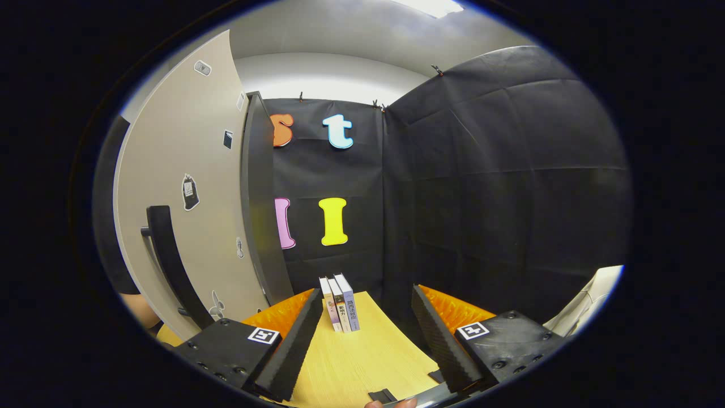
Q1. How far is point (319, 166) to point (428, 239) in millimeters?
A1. Roughly 729 millimetres.

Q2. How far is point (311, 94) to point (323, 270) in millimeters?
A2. Roughly 1285 millimetres.

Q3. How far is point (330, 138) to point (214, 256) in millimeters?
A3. Roughly 977 millimetres.

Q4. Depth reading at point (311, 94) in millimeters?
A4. Roughly 952 millimetres.

